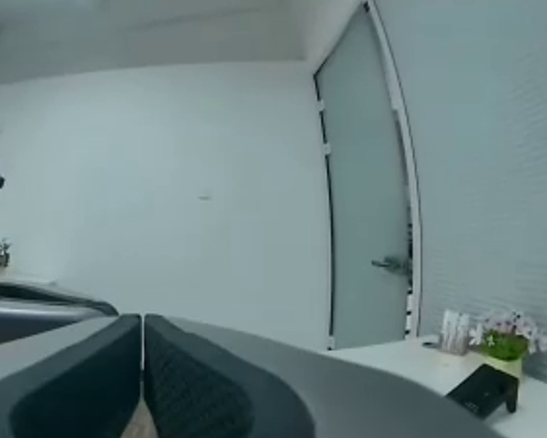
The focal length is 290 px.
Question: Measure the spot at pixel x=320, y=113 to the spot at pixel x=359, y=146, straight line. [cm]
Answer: ~65 centimeters.

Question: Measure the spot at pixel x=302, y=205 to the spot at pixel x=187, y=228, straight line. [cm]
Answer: ~87 centimeters.

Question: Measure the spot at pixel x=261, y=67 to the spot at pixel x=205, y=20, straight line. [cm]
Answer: ~68 centimeters.

